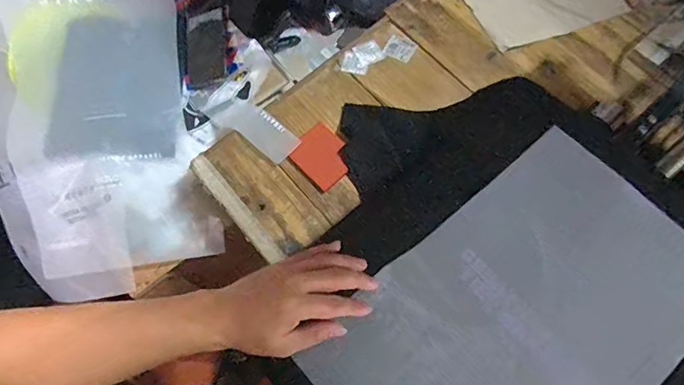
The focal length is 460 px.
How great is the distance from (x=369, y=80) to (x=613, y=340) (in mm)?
488

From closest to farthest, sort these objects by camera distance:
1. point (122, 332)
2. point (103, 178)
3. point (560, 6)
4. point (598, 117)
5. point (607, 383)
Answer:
point (122, 332), point (607, 383), point (598, 117), point (103, 178), point (560, 6)

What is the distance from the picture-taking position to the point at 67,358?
0.35 metres

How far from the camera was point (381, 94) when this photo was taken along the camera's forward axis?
0.74 metres

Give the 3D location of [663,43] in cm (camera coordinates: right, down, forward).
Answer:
(52.1, -24.2, 75.6)

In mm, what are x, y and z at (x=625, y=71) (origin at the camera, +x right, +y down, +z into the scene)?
(461, -197, 757)

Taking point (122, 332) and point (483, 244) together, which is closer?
point (122, 332)

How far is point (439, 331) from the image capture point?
484mm

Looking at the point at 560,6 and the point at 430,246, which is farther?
the point at 560,6

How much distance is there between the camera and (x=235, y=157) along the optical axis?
704 mm

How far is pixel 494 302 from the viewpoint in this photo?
1.613 feet

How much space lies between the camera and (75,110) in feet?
2.65

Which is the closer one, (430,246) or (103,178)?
(430,246)

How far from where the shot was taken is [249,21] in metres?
0.79

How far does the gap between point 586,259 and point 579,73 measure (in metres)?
0.38

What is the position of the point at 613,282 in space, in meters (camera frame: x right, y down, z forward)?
(0.277, 0.092, 0.479)

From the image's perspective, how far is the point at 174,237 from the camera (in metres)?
0.76

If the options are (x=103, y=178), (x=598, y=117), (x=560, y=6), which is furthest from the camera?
(x=560, y=6)

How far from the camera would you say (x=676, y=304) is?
0.47 meters

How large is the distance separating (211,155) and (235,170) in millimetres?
53

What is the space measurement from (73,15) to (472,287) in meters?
0.87

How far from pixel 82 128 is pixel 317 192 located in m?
0.46

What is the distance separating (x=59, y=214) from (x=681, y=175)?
3.082 ft
